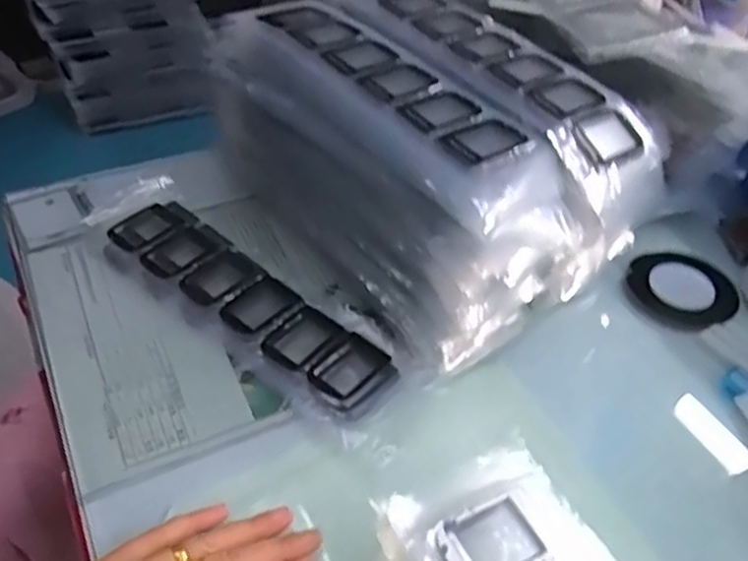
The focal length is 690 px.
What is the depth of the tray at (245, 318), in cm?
48.7
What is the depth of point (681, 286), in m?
0.522
